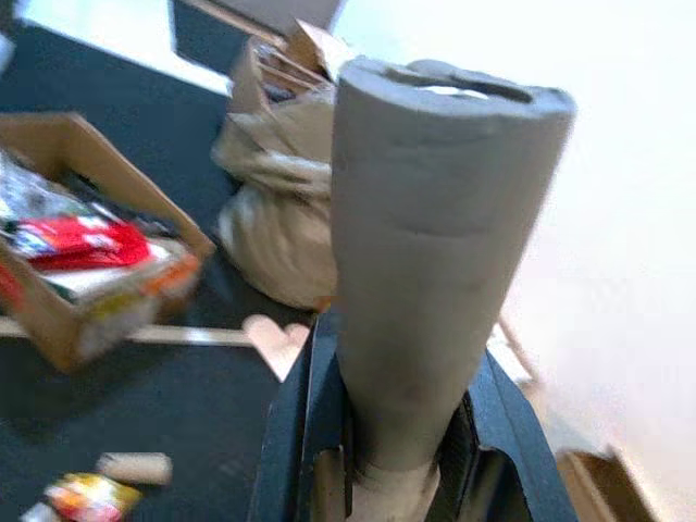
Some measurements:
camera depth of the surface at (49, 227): 82 centimeters.
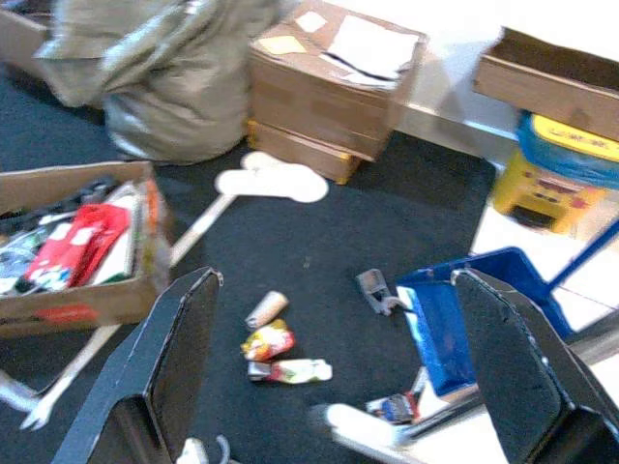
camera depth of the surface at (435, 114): 113 centimeters.
